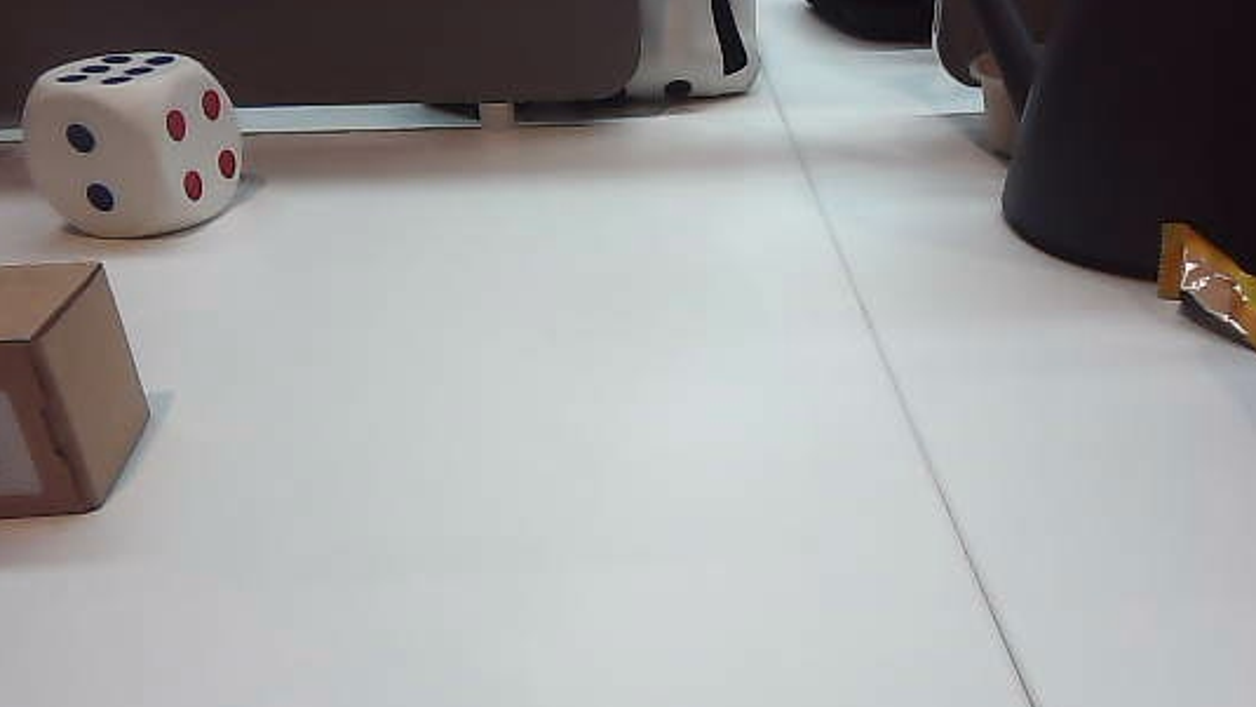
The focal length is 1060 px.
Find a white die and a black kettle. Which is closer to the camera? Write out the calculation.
White die: pixel (130, 132), depth ≈ 54.8 cm
Black kettle: pixel (1167, 99), depth ≈ 48.6 cm
Comparison: 48.6 < 54.8
Closer to the camera: black kettle
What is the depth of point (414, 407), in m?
0.427
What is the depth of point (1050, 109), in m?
0.538
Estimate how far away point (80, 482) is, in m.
0.365
